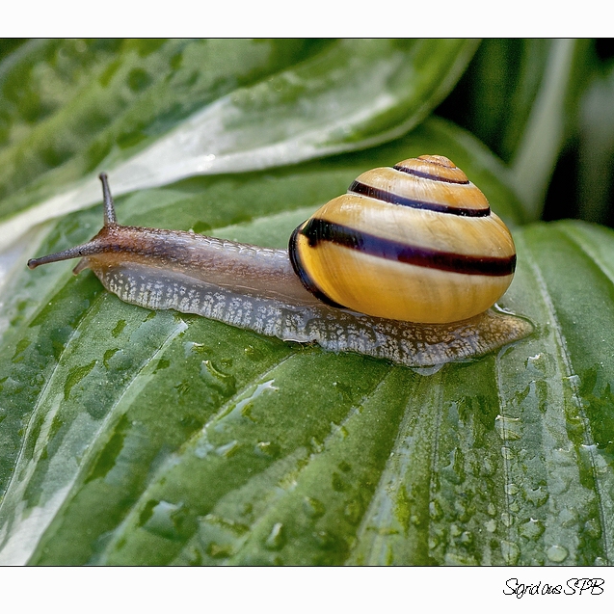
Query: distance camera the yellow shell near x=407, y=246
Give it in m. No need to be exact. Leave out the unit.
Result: 0.08
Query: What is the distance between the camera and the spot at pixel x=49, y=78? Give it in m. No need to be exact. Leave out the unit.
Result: 0.10
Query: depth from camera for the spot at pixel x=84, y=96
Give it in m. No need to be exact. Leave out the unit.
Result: 0.10
